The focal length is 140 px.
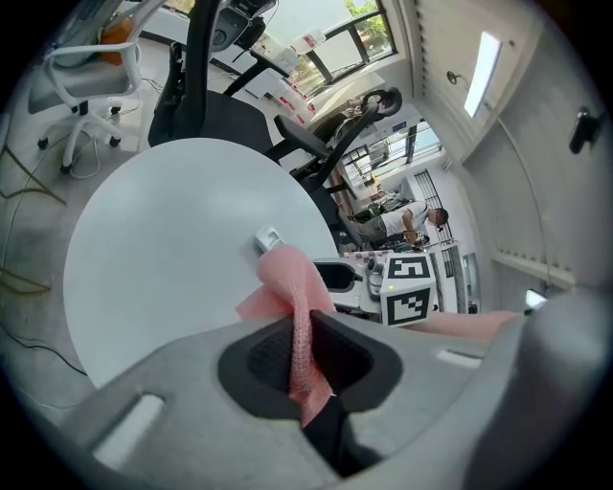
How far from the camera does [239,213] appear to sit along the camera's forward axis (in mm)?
196

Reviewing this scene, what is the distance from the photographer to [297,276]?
4.32 inches

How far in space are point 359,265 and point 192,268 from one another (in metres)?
0.232

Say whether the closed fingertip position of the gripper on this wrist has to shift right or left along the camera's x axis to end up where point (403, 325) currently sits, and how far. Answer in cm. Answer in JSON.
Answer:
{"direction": "right", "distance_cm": 11.5}

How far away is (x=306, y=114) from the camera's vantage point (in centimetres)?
212.9

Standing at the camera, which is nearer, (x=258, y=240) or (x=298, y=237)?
(x=258, y=240)

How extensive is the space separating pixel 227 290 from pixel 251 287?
3.3cm

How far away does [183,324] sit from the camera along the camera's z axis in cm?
10.2

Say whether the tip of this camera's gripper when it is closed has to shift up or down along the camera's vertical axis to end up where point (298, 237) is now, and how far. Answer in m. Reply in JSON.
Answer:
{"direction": "up", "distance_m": 0.061}

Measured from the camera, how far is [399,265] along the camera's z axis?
167 mm

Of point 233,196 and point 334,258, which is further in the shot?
point 334,258

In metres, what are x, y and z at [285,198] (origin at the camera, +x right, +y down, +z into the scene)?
(-0.041, -0.091, 0.295)

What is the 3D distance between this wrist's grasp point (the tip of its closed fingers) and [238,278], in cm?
10.9

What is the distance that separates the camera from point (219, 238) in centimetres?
16.3

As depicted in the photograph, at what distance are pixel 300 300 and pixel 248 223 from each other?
0.490ft

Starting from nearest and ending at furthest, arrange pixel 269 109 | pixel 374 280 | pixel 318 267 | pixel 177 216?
pixel 177 216 → pixel 374 280 → pixel 318 267 → pixel 269 109

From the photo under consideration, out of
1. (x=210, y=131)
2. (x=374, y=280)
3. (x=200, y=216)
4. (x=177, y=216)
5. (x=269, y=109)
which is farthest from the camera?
(x=269, y=109)

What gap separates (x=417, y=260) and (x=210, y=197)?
0.934 ft

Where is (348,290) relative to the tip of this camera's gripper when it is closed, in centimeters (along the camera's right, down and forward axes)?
(5.2, 1.5, 8.1)

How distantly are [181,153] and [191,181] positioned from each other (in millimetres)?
45

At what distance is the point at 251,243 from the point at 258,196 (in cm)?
8.7

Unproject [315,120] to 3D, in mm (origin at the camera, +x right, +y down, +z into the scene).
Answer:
(193, -2267, 2223)

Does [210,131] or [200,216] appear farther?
[210,131]

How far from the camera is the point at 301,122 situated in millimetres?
2236

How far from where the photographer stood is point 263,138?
0.627m

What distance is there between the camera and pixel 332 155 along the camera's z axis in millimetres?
568

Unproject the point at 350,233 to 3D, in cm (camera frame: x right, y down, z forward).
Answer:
(22.1, -3.8, 69.5)
